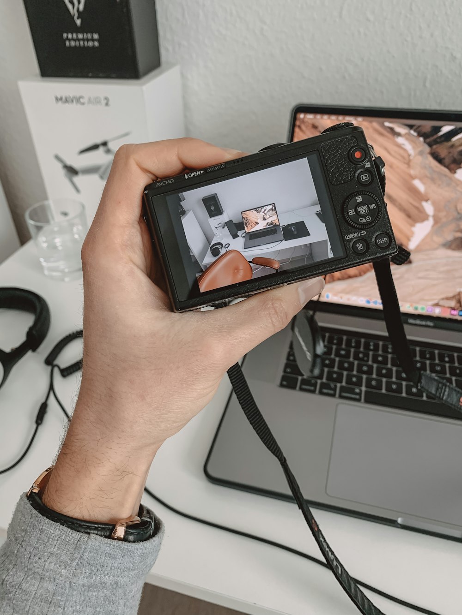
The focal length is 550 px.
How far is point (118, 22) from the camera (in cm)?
32.1
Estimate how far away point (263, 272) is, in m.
0.247
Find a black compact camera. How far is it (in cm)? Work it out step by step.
Pixel: (270, 218)
Edge pixels: (157, 249), (382, 183)
Size in the image = √((382 − 157)² + (249 − 183)²) = 234 px
Physical size ≈ 10.4 cm
Distance from the camera = focal length × physical size / size in the image = 550 × 10.4 / 234 = 24.4 cm
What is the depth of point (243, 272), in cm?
24.7
